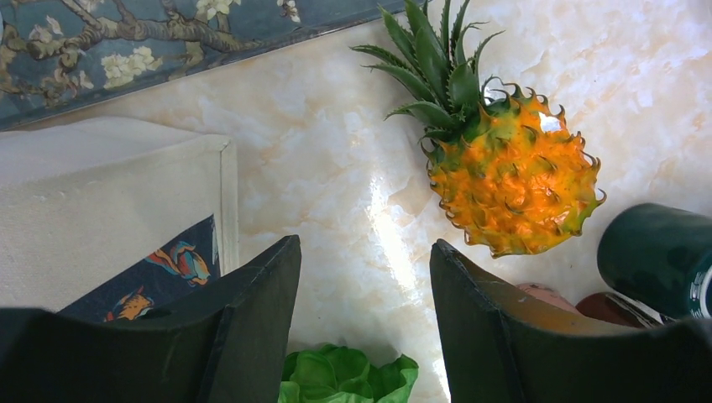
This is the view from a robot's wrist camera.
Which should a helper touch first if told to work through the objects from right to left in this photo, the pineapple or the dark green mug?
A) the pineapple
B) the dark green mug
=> B
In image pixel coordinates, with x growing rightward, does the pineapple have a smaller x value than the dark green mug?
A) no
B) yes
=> B
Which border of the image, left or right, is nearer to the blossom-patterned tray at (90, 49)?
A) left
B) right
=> A
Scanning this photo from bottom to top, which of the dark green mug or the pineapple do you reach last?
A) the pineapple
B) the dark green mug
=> A
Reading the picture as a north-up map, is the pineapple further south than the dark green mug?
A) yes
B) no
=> B
